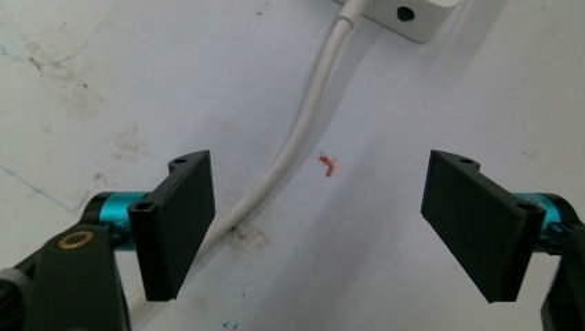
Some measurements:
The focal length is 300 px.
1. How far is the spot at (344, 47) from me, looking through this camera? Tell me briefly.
Close to 0.163 m.
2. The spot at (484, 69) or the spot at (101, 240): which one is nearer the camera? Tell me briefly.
The spot at (101, 240), I think.
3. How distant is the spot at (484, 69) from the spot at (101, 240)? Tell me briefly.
~0.184 m
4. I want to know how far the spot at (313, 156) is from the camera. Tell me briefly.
Close to 0.155 m.
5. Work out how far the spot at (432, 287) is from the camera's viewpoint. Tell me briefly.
Approximately 0.144 m.
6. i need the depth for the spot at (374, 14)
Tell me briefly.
Depth: 0.158 m.
